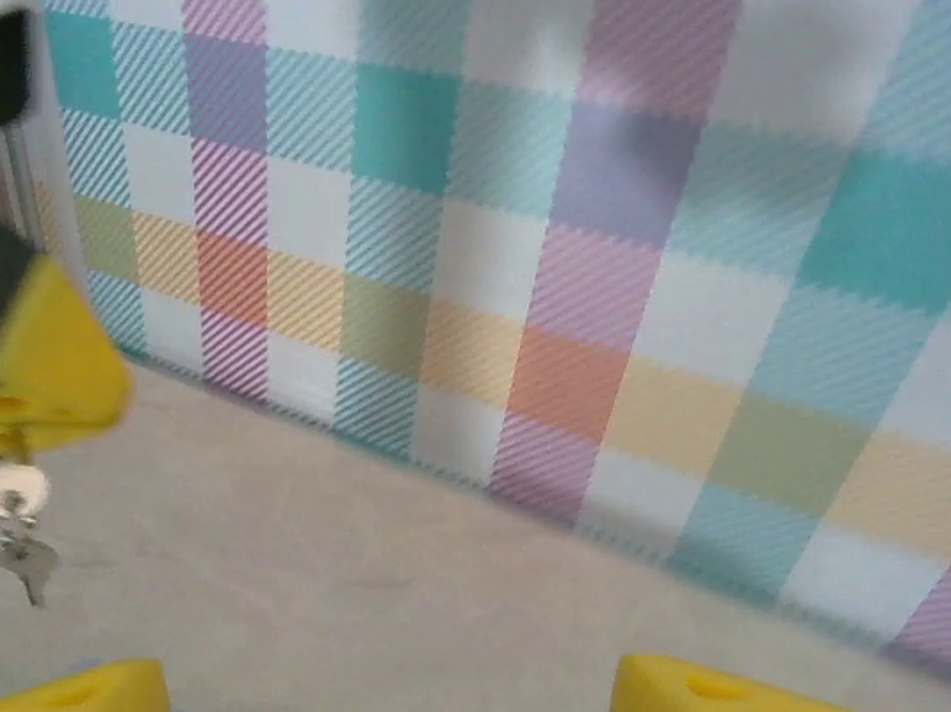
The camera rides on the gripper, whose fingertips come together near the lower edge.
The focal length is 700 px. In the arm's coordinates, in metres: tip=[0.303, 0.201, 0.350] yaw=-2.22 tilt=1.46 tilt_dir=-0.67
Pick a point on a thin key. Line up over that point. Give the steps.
Thin key: pixel (27, 559)
Spot straight below the gripper: below the image
Gap right in the image ≈ -0.084 m
Gap up in the image ≈ 0.067 m
Image right, in the arm's axes = (cos(yaw), sin(yaw)) = (cos(-2.22), sin(-2.22)) = (-0.605, -0.797)
Image up, in the arm's axes = (-sin(yaw), cos(yaw)) = (0.797, -0.605)
Move = gap right · image right + gap up · image up = -0.084 · (-0.605, -0.797) + 0.067 · (0.797, -0.605) = (0.104, 0.026) m
Goal = tip + move = (0.303, 0.201) + (0.104, 0.026) = (0.407, 0.227) m
Length of the move = √(0.104² + 0.026²) = 0.107 m
Lined up already (within 0.02 m)? 0.107 ≥ 0.02, so no
